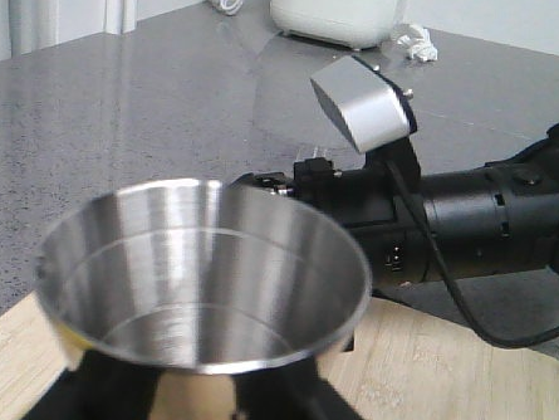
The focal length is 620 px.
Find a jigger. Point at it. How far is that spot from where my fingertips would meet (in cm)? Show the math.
Where the fingertips would meet: at (190, 391), depth ≈ 11.6 cm
Jigger: at (185, 291), depth ≈ 11.5 cm
Ahead = object depth - fingertip depth = 11.5 - 11.6 = -0.1 cm
Right of the fingertips ≈ -0.1 cm
Down from the fingertips ≈ -1.9 cm
Total distance = sqrt(ahead^2 + right^2 + down^2) = sqrt((-0.1)^2 + (-0.1)^2 + (-1.9)^2) = 1.9 cm
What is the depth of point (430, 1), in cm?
124.4
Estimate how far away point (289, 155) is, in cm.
60.0
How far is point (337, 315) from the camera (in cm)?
9.0
